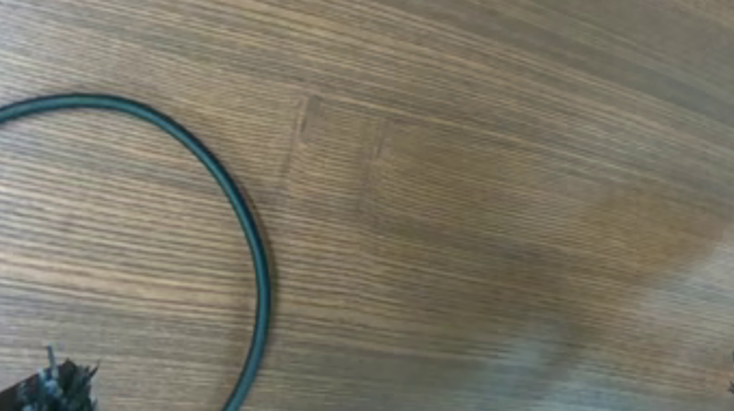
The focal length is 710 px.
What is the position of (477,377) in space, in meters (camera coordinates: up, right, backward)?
(-0.083, 0.054, -0.340)

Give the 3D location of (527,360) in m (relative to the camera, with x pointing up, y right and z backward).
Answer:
(-0.077, 0.080, -0.349)

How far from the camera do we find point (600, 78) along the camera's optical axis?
0.351 metres

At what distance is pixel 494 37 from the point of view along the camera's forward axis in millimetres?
328

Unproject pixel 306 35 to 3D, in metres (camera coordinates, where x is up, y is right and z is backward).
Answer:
(0.072, -0.025, -0.298)

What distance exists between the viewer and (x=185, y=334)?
0.961 ft

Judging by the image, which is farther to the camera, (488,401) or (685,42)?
(685,42)

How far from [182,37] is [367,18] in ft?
0.257

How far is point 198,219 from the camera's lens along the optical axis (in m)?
0.291

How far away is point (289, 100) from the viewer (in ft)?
0.979

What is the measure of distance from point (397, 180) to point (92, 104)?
129mm

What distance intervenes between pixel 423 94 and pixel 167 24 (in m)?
0.113

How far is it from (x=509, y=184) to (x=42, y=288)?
204 mm

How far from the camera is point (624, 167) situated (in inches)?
14.20

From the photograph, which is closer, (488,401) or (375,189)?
(375,189)

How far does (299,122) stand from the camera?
30.1cm

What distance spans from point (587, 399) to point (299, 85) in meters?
0.219

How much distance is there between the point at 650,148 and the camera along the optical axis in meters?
0.365

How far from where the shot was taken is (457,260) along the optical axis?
1.088 feet

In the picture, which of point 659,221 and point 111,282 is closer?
point 111,282

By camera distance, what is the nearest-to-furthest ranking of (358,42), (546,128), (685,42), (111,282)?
(111,282), (358,42), (546,128), (685,42)

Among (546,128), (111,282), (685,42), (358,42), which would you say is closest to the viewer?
(111,282)

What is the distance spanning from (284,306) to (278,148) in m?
0.067
